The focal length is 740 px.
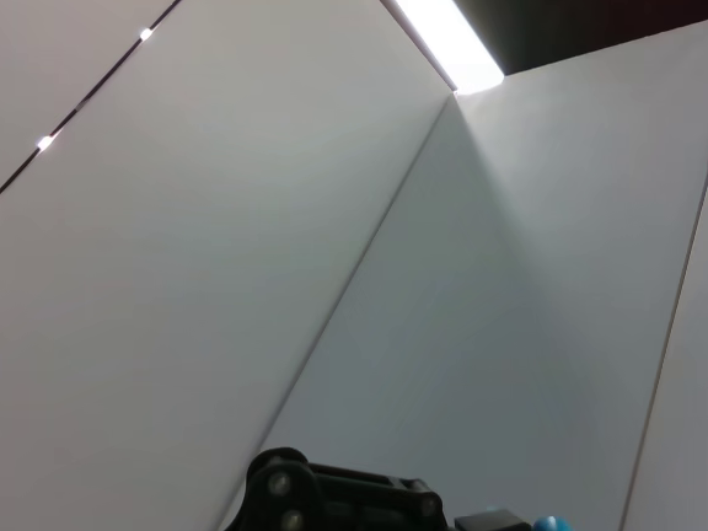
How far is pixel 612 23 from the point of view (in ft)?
7.943

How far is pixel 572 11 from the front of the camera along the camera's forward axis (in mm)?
2461

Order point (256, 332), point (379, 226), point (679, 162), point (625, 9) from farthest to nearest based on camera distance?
point (625, 9) → point (379, 226) → point (256, 332) → point (679, 162)

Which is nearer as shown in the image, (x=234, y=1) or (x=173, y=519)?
(x=173, y=519)

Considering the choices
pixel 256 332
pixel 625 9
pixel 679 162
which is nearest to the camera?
pixel 679 162

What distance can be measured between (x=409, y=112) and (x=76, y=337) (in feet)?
1.752

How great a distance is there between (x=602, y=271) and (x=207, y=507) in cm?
44.9

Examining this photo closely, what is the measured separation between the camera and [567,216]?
2.385 feet

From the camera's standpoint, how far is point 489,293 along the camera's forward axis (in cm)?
73.1

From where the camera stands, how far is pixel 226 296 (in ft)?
2.645

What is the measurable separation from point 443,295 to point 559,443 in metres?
0.247

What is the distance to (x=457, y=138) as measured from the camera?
3.203 ft

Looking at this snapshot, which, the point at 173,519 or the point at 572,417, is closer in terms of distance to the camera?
the point at 572,417

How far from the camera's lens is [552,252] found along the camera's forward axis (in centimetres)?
70.6

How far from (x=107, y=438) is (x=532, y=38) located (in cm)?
228.6

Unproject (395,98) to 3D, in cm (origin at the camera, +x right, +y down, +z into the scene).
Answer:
(5.5, -22.4, 100.0)

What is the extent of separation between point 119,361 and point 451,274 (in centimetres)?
34.6

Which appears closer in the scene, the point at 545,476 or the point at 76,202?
the point at 545,476

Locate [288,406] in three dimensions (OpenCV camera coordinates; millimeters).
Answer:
(-73, 157, 833)

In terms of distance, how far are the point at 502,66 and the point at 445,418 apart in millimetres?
2338

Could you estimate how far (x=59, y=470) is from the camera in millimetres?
679

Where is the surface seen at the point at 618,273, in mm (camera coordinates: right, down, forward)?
(227, 7, 634)

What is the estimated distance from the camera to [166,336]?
2.490 feet
